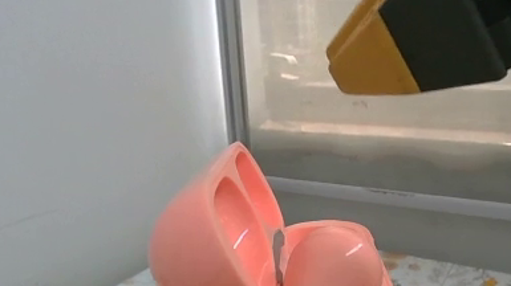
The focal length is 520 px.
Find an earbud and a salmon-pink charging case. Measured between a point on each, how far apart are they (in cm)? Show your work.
Earbud: at (333, 268), depth ≈ 7.7 cm
Salmon-pink charging case: at (222, 244), depth ≈ 6.9 cm
Gap across the image ≈ 1.5 cm
Depth gap = 7.7 - 6.9 = 0.8 cm
Total distance = √(gap across the image² + depth gap²) = √(1.5² + 0.8²) = 1.7 cm
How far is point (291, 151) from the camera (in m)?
0.99
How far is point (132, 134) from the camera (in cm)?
79.7
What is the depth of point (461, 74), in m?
0.20
